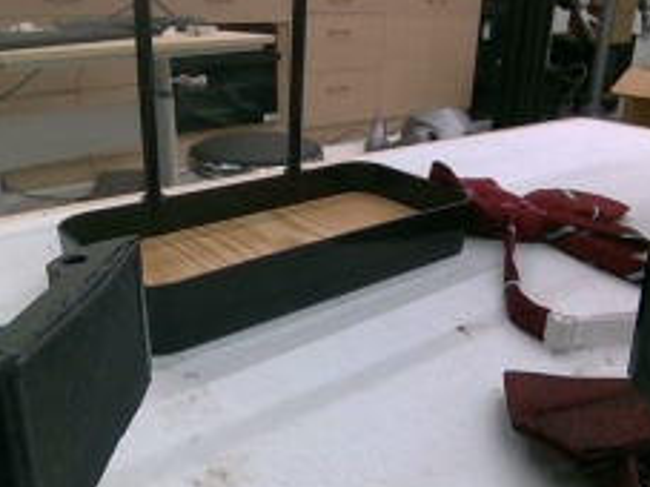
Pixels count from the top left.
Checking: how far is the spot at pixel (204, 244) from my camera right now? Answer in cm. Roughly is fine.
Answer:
32 cm from the camera.
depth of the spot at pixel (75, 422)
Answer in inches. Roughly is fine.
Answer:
It's 3 in away.
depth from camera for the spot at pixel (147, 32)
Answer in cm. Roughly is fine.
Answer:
It's roughly 29 cm from the lens.
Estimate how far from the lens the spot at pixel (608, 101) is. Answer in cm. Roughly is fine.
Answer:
Around 380 cm.
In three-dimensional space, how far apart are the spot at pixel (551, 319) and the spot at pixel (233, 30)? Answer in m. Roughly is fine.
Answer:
Around 2.58 m.
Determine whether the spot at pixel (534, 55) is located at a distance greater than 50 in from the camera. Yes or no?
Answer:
Yes.
